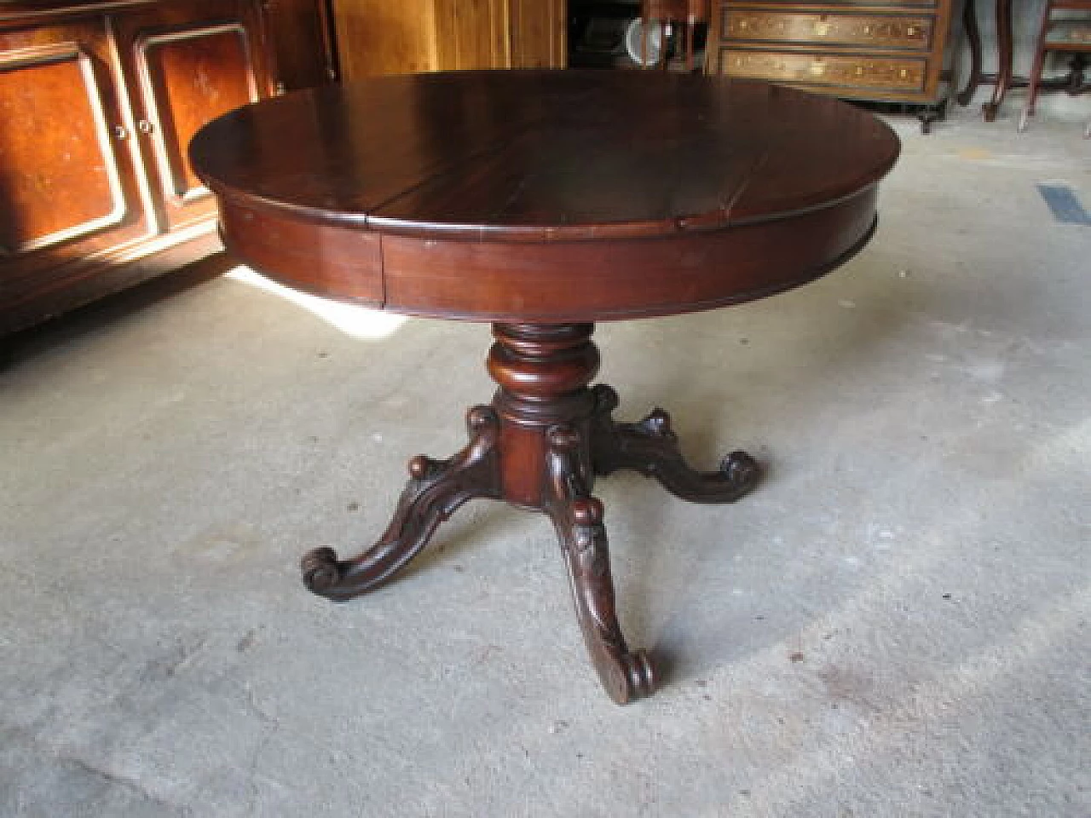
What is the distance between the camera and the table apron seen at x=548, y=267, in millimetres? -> About 2006mm.
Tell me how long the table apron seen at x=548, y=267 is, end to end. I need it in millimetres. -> About 898mm.
